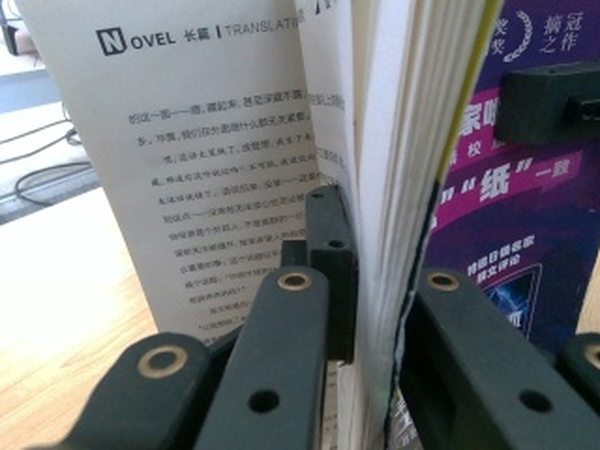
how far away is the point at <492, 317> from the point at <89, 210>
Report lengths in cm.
47.6 cm
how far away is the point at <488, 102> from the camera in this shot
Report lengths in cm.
13.6 cm
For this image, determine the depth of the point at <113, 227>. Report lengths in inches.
17.1 in
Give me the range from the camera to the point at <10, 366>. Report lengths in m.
0.295 m
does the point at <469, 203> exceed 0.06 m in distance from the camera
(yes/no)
yes
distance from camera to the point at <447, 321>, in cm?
6.4 cm
